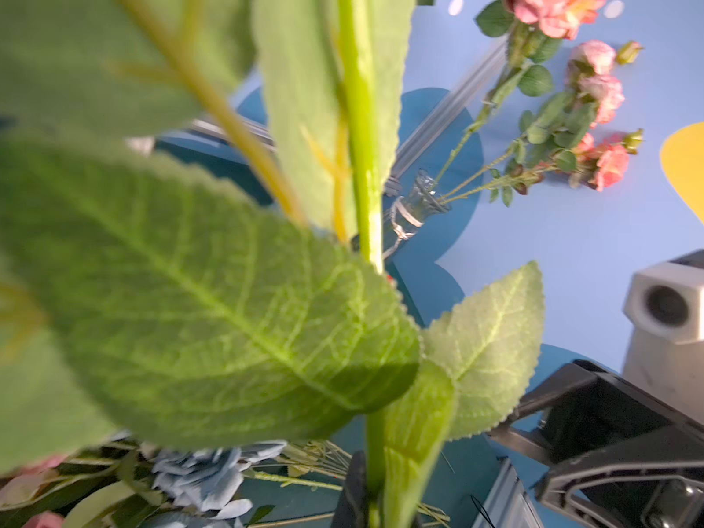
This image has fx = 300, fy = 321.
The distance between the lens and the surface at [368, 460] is 7.8 centimetres.
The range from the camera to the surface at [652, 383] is 16.4 centimetres.
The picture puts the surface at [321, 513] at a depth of 32.8 centimetres.
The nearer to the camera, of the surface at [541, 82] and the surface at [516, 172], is the surface at [541, 82].
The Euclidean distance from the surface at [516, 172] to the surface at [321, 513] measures 57.7 centimetres.
